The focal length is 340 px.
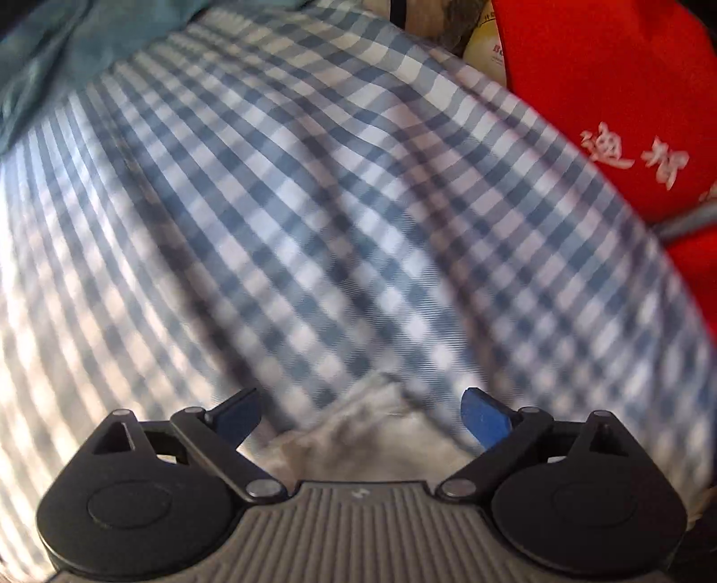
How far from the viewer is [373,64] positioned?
290 millimetres

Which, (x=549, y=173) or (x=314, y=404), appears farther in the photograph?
(x=549, y=173)

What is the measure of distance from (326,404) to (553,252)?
0.213 metres

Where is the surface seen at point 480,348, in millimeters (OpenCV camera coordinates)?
(75, 23, 201)

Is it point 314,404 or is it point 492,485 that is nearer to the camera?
point 492,485

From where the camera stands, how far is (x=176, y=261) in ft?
0.694

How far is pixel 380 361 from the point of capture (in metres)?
0.209

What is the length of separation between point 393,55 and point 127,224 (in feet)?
1.013

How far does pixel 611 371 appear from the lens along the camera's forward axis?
21.2 cm

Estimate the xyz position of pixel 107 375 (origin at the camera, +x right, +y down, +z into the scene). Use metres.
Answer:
(-0.187, 0.047, 0.190)

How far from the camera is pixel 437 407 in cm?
20.1

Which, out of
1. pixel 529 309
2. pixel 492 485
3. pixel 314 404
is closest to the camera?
pixel 492 485

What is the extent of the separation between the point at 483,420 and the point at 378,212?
0.163 metres

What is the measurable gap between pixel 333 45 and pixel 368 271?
0.297 meters

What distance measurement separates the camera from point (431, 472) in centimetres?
18.9

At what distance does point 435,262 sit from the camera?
0.689ft

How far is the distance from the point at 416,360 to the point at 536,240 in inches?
5.68

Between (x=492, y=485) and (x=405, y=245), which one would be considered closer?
(x=492, y=485)

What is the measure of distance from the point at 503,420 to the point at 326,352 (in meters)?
0.128

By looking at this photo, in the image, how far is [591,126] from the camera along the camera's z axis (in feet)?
0.690

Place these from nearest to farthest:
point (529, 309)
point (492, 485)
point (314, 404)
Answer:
point (492, 485) < point (314, 404) < point (529, 309)

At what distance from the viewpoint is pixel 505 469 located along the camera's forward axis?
0.063 m

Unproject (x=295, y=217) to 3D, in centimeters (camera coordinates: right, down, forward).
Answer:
(-4.6, -6.7, 22.6)
